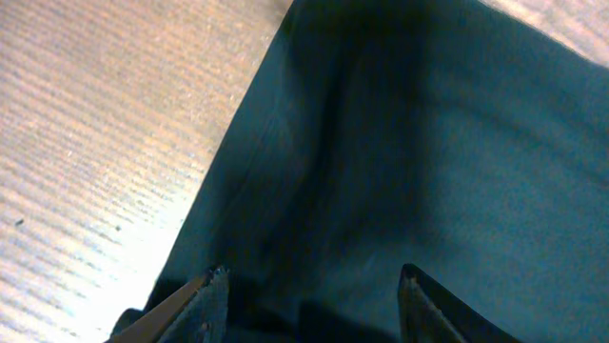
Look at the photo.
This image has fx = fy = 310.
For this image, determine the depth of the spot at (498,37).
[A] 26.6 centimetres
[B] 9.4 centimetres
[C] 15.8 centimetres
C
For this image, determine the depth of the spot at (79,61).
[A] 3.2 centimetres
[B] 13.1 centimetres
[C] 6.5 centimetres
B
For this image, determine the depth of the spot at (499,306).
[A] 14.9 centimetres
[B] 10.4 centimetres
A
